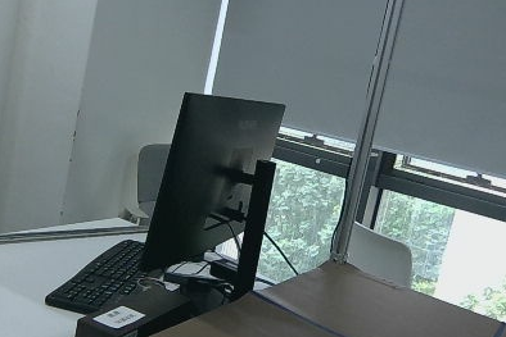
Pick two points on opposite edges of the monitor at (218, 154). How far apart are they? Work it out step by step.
Real span ≈ 32.8 cm
Edges: (200, 257), (229, 97)
Span in the image = √((229 - 200)² + (257 - 97)²) = 163 px
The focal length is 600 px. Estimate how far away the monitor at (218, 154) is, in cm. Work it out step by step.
Depth = focal length × real span / span in the image = 600 × 32.8 / 163 = 120.7 cm
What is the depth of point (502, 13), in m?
2.366
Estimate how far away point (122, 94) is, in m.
2.458
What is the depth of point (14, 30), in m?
2.381
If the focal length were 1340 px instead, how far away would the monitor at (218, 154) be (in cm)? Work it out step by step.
Depth = focal length × real span / span in the image = 1340 × 32.8 / 163 = 269.6 cm
